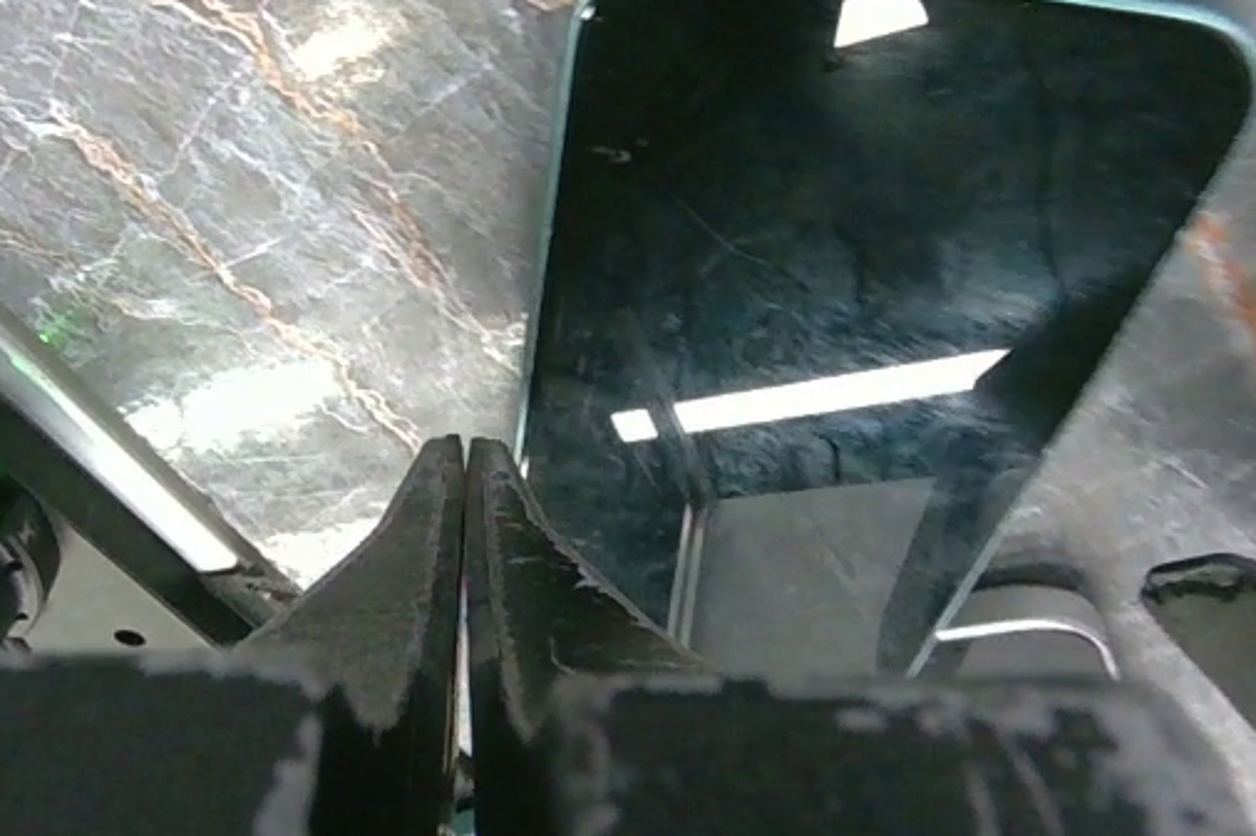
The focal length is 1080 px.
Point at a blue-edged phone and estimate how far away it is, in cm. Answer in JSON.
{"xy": [897, 137], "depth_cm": 11.9}
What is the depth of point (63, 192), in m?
0.146
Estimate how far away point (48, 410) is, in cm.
17.9
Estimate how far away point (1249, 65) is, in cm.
10.8
